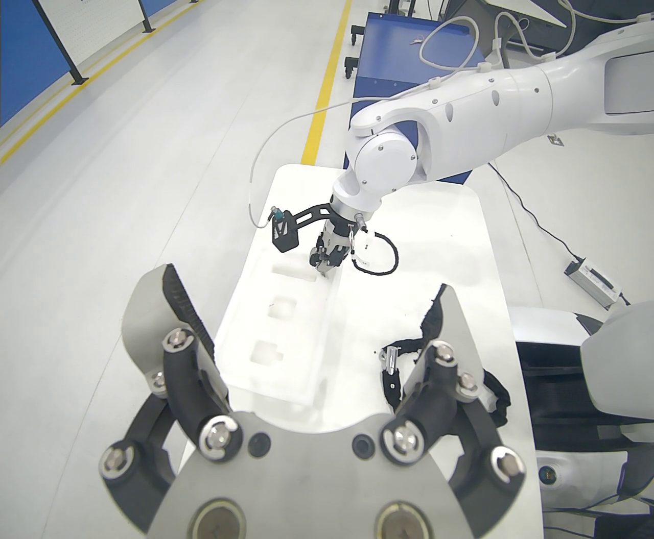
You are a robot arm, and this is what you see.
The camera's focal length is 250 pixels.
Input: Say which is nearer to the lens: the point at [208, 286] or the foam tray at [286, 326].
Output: In the comparison between the point at [208, 286] and the foam tray at [286, 326], the closer to the camera is the foam tray at [286, 326].
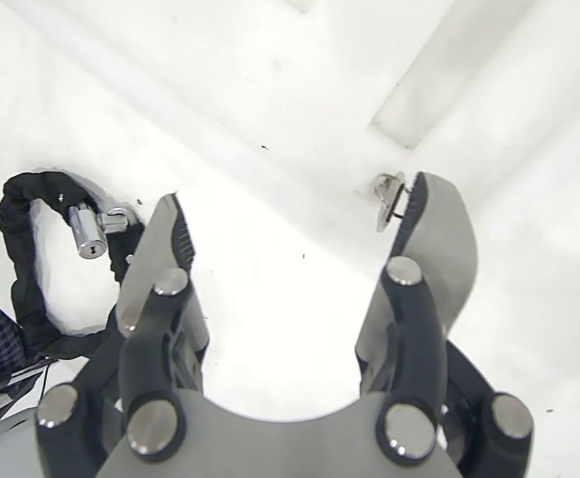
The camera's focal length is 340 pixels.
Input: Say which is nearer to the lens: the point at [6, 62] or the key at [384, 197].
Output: In the comparison between the point at [6, 62] and the key at [384, 197], the closer to the camera is the key at [384, 197].
